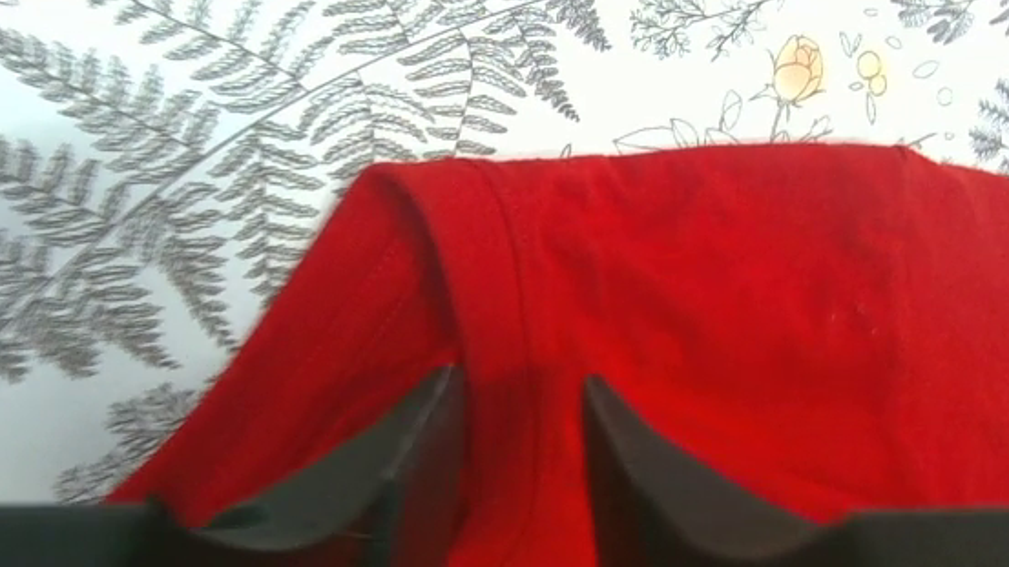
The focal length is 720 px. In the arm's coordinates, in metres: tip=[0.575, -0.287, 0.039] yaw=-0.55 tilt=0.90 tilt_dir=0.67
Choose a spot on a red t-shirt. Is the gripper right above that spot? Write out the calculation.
Red t-shirt: pixel (858, 325)
Spot straight below the gripper: (488, 375)
Error right in the picture ≈ 0.111 m
Error up in the picture ≈ 0.008 m
Picture right, in the arm's axes = (cos(yaw), sin(yaw)) = (cos(-0.55), sin(-0.55)) = (0.853, -0.523)
Picture up, in the arm's axes = (-sin(yaw), cos(yaw)) = (0.523, 0.853)
Move = error right · picture right + error up · picture up = 0.111 · (0.853, -0.523) + 0.008 · (0.523, 0.853) = (0.099, -0.051) m
New position = tip + move = (0.575, -0.287) + (0.099, -0.051) = (0.674, -0.338) m
Distance to move = √(0.099² + (-0.051)²) = 0.111 m
Lined up (within 0.02 m)? 0.111 ≥ 0.02, so no
